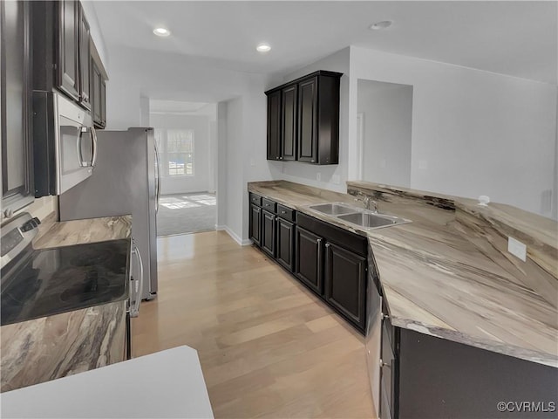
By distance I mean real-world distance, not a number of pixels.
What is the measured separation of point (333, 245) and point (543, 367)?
1.91 m

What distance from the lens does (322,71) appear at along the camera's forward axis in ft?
12.1

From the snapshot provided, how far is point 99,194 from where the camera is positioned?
310 centimetres

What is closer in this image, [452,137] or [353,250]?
[353,250]

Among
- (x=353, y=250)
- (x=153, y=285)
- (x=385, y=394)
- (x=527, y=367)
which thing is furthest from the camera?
(x=153, y=285)

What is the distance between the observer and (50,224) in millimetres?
2682

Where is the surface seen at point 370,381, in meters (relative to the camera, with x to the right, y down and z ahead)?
(0.57, 1.08, 2.10)

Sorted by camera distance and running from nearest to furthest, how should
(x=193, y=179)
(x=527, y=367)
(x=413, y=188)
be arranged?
(x=527, y=367) → (x=413, y=188) → (x=193, y=179)

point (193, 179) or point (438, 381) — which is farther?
point (193, 179)

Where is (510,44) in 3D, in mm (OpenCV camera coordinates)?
(2493, -1770, 3594)

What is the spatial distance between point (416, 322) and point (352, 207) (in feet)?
8.01

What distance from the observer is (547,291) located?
1.35m

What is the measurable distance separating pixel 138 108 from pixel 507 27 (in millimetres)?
4192

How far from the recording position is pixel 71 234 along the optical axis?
2463mm

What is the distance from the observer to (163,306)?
3.22 m

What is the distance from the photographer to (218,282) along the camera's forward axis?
3.82 meters

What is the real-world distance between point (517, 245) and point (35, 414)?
6.22 feet

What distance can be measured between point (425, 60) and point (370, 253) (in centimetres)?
308

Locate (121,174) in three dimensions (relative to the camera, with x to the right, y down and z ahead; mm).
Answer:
(-1498, -336, 3176)

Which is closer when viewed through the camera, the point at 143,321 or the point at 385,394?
the point at 385,394

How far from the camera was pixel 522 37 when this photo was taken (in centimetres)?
338

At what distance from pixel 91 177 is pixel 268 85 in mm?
3081

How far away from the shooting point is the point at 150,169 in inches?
128
